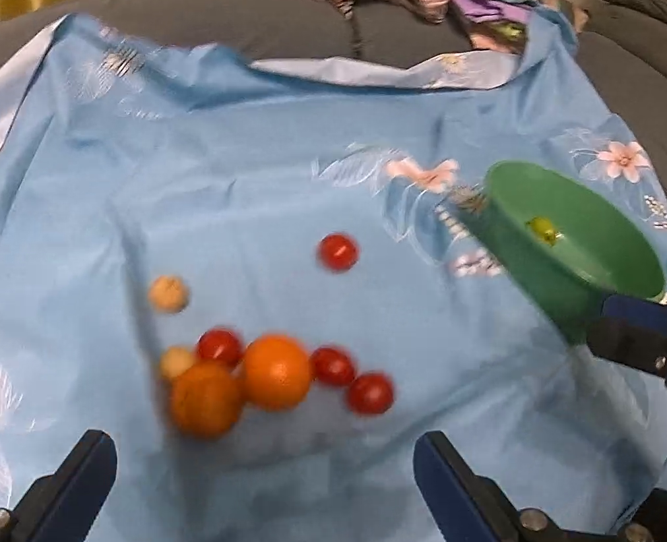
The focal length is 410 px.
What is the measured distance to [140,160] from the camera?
387 millimetres

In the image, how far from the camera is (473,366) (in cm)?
27.1

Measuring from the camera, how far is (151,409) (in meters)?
0.18

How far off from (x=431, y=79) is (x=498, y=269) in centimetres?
50.2

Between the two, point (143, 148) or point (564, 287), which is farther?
point (143, 148)

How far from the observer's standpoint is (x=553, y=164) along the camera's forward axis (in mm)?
654

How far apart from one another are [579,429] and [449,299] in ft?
0.49

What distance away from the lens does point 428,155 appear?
513mm

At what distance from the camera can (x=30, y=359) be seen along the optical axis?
0.21m

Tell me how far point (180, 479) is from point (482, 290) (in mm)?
255

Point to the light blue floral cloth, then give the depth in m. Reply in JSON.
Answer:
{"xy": [203, 172], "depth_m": 0.361}

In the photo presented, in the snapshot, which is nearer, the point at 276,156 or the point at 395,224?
the point at 395,224

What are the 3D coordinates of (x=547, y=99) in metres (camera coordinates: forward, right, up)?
(0.726, 0.469, 0.377)

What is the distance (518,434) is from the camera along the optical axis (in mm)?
231

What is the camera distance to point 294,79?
23.86 inches

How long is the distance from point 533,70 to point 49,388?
0.93 metres

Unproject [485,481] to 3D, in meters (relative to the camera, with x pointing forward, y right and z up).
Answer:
(0.081, 0.038, -0.047)

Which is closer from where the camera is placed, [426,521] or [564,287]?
[426,521]
